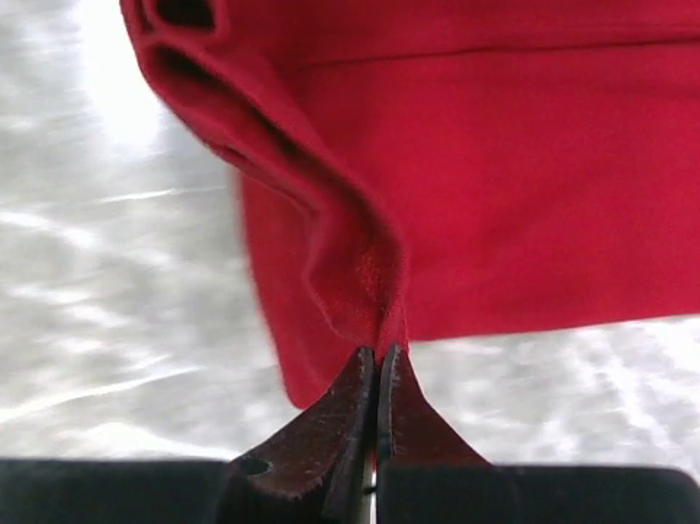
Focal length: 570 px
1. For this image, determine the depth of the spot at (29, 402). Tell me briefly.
Along the camera's viewing axis, the spot at (29, 402) is 25.0 cm out.
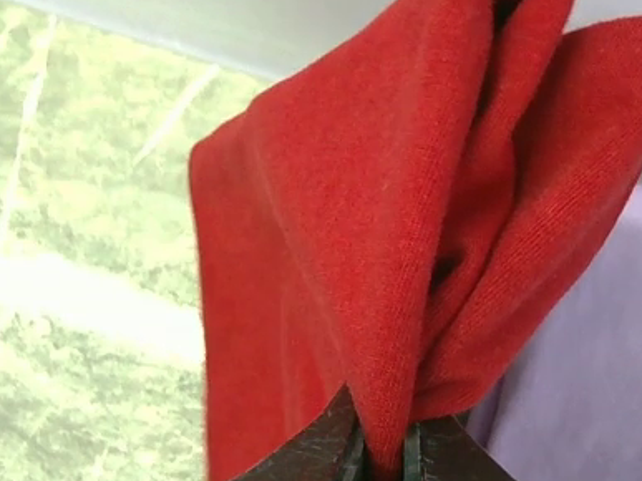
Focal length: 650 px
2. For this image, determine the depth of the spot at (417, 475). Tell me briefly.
Along the camera's viewing axis, the spot at (417, 475) is 8.1 cm out.
